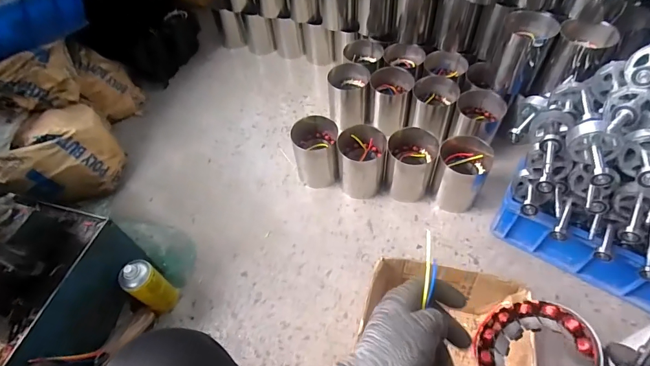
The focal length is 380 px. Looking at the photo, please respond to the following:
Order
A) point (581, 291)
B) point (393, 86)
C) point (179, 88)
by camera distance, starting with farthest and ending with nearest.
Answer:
point (179, 88), point (393, 86), point (581, 291)

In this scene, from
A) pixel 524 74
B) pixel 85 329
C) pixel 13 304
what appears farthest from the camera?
pixel 524 74

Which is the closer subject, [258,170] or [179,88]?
[258,170]

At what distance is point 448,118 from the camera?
1006 mm

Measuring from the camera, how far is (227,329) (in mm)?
822

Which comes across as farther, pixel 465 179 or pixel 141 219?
pixel 141 219

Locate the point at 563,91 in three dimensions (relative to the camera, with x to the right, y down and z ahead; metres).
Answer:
(0.485, -0.187, 0.768)

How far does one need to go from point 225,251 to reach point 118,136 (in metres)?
0.565

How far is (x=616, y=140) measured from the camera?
0.613 meters

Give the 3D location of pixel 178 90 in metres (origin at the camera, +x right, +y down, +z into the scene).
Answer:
(-0.498, -0.315, 1.283)

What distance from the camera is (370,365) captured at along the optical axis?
0.320m

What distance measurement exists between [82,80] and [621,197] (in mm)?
1329

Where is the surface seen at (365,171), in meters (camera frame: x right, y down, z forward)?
(0.100, -0.027, 0.937)

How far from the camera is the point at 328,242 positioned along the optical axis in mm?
932

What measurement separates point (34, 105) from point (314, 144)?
71.8 centimetres

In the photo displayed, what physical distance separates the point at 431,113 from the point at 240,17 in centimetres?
76.3

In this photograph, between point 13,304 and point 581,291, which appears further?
point 581,291

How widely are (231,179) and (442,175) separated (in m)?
0.563

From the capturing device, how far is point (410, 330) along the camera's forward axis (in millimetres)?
328

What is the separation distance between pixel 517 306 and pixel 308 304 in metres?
0.507

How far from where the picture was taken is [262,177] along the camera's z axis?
3.457 feet

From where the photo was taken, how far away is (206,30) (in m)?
1.398

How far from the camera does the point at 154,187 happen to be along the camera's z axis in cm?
104.9
